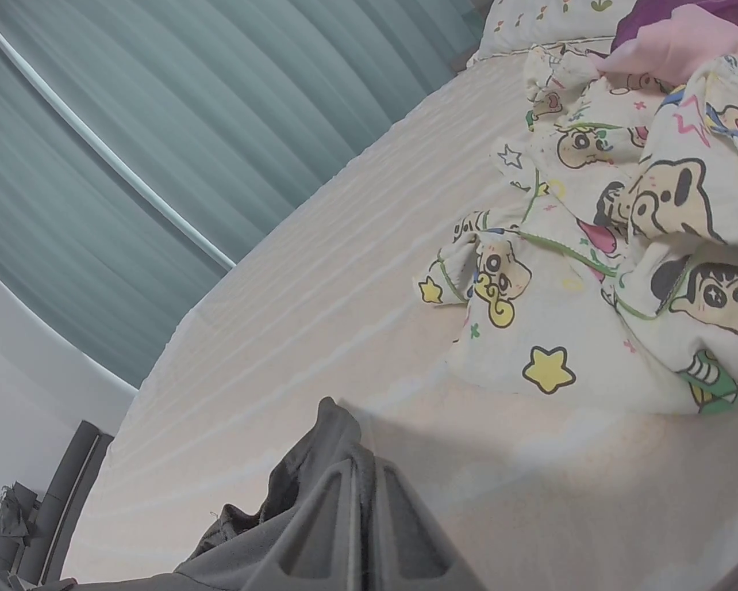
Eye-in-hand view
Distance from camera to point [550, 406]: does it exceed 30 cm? No
